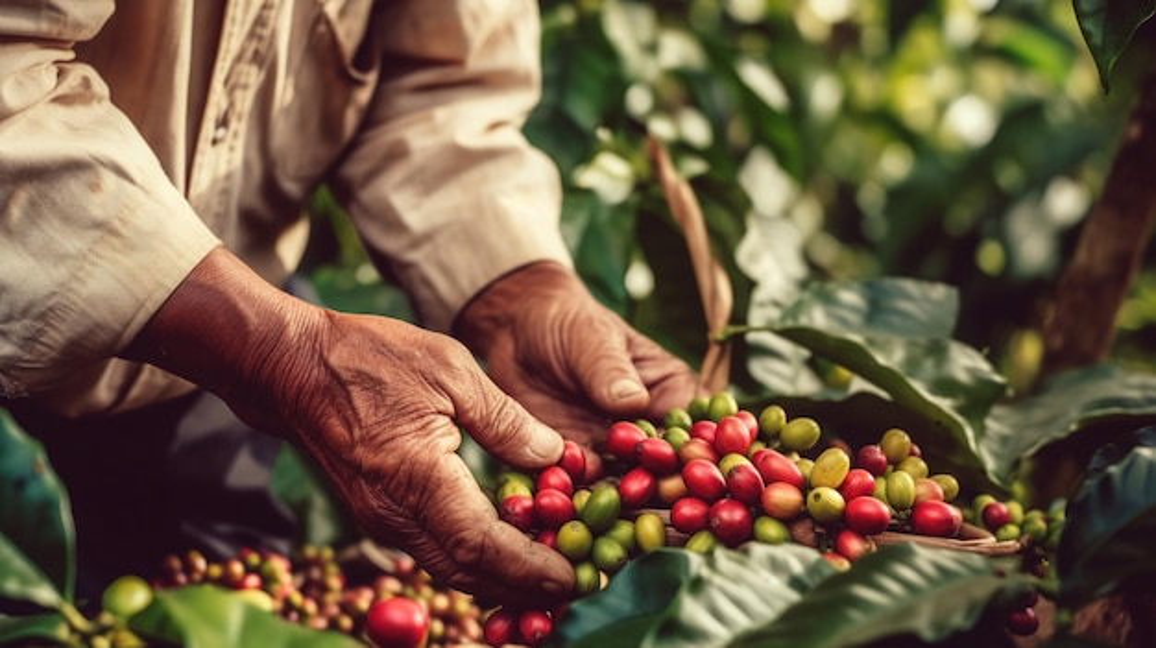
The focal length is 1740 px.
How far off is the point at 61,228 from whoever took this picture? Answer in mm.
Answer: 673 millimeters
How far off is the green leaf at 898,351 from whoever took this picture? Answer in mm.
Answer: 839 millimeters
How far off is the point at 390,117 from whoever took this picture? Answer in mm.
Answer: 910 millimeters
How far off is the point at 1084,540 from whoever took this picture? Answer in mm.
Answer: 583 millimeters
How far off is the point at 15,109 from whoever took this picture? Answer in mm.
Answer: 663 millimeters
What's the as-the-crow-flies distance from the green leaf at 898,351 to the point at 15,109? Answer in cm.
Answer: 41.9 centimeters
